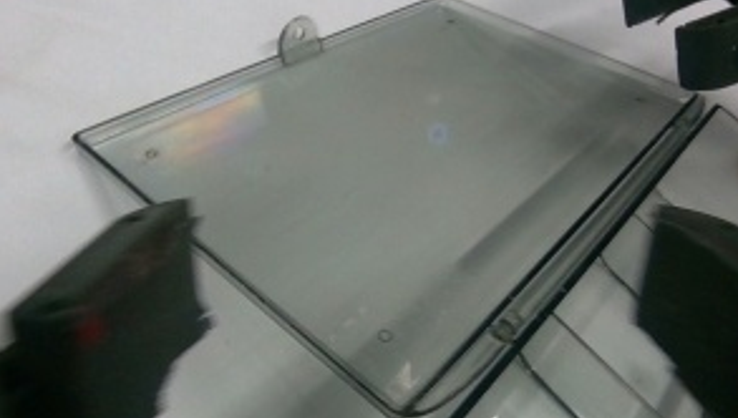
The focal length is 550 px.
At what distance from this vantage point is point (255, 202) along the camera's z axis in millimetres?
170

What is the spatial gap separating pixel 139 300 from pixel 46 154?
10.6 centimetres

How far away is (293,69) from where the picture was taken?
0.688 feet

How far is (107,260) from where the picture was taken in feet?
0.24

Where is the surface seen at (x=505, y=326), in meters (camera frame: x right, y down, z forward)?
(0.029, 0.025, 0.117)

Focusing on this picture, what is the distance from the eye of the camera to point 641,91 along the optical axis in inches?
11.11

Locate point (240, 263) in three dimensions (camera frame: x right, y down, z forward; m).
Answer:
(-0.037, 0.016, 0.156)

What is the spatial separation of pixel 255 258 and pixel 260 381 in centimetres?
3.6

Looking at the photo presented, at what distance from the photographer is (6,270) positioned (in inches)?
5.32

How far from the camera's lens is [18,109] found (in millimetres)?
163

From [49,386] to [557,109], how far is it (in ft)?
0.76

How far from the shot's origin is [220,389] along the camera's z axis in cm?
13.5

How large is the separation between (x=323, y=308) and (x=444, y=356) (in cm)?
3.8

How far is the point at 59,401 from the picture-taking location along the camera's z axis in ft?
0.21

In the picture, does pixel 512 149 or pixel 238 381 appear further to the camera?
pixel 512 149

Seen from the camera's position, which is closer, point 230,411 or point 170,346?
point 170,346

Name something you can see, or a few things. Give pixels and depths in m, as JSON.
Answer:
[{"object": "lid", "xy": [401, 164], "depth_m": 0.198}]

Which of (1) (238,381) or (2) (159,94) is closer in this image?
(1) (238,381)
